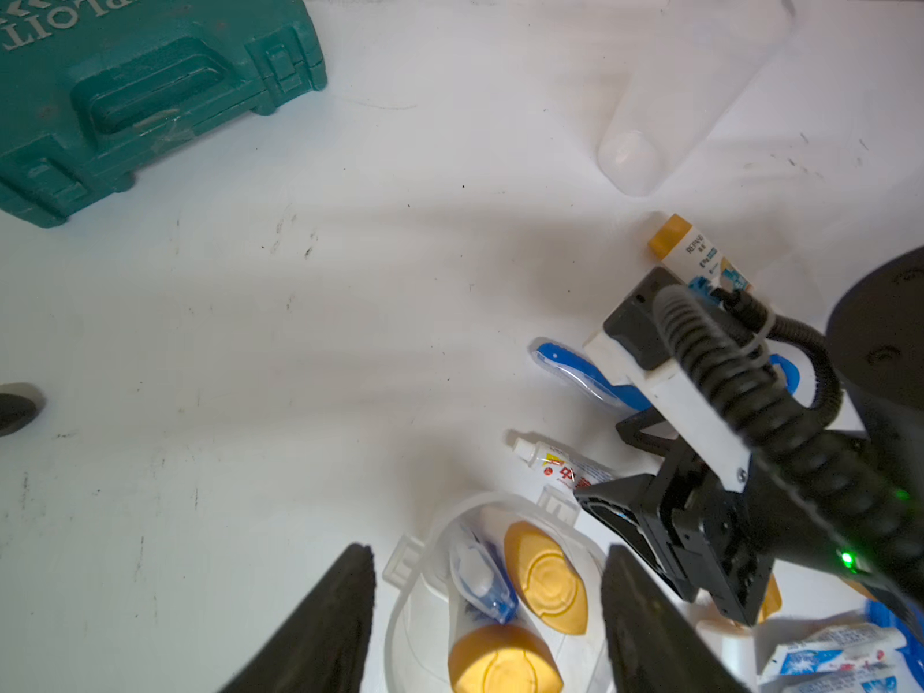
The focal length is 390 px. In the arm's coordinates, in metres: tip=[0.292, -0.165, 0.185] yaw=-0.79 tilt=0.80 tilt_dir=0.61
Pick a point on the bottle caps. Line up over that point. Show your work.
Bottle caps: pixel (545, 579)
Where the gripper would land: (444, 513)
Offset right in the image ≈ 0.033 m
Offset up in the image ≈ -0.015 m
Image right, in the arm's axes = (cos(yaw), sin(yaw)) = (cos(-0.79), sin(-0.79)) = (0.704, -0.710)
Image up, in the arm's axes = (-sin(yaw), cos(yaw)) = (0.710, 0.704)
Move = offset right * image right + offset up * image up = 0.033 * (0.704, -0.710) + (-0.015) * (0.710, 0.704) = (0.013, -0.034) m
Goal = tip + move = (0.292, -0.165) + (0.013, -0.034) = (0.305, -0.199) m
Length of the move = sqrt(0.013^2 + (-0.034)^2) = 0.036 m
Lined up before moving (within 0.02 m)? 0.036 >= 0.02, so no
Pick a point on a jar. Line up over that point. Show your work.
Jar: pixel (416, 606)
Where the gripper would land: (444, 513)
Offset right in the image ≈ -0.016 m
Offset up in the image ≈ -0.050 m
Image right, in the arm's axes = (cos(yaw), sin(yaw)) = (cos(-0.79), sin(-0.79)) = (0.704, -0.710)
Image up, in the arm's axes = (-sin(yaw), cos(yaw)) = (0.710, 0.704)
Move = offset right * image right + offset up * image up = -0.016 * (0.704, -0.710) + (-0.050) * (0.710, 0.704) = (-0.047, -0.024) m
Goal = tip + move = (0.292, -0.165) + (-0.047, -0.024) = (0.245, -0.189) m
Length of the move = sqrt((-0.047)^2 + (-0.024)^2) = 0.053 m
Lined up before moving (within 0.02 m)? 0.053 >= 0.02, so no
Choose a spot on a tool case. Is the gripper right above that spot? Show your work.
Tool case: pixel (114, 101)
Where the gripper would land: (444, 513)
Offset right in the image ≈ -0.237 m
Offset up in the image ≈ 0.254 m
Image right, in the arm's axes = (cos(yaw), sin(yaw)) = (cos(-0.79), sin(-0.79)) = (0.704, -0.710)
Image up, in the arm's axes = (-sin(yaw), cos(yaw)) = (0.710, 0.704)
Move = offset right * image right + offset up * image up = -0.237 * (0.704, -0.710) + 0.254 * (0.710, 0.704) = (0.013, 0.347) m
Goal = tip + move = (0.292, -0.165) + (0.013, 0.347) = (0.305, 0.182) m
Length of the move = sqrt(0.013^2 + 0.347^2) = 0.347 m
Lined up (within 0.02 m)? 0.347 >= 0.02, so no
